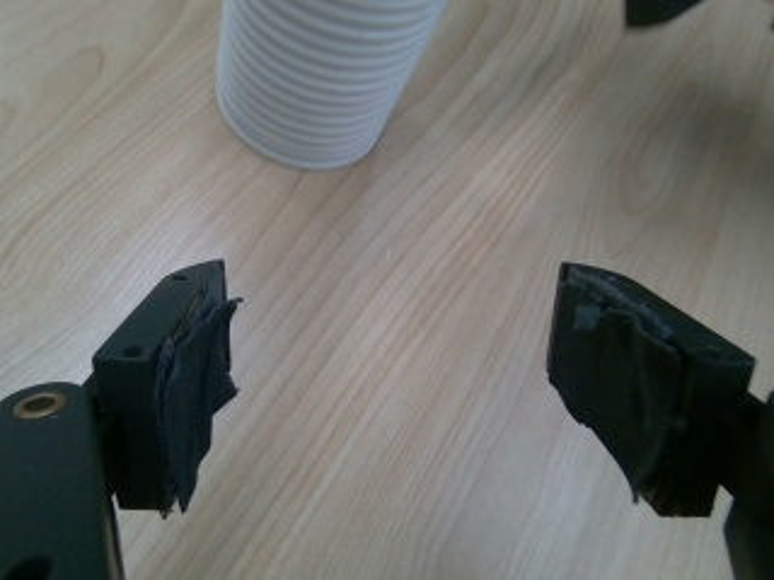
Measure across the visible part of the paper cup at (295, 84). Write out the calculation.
Real size: about 6.9 cm
Opposite edges: (218, 84), (405, 84)
Apparent size = 405 - 218 = 187 px
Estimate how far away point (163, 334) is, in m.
0.074
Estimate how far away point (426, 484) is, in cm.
17.2
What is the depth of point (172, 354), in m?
0.074
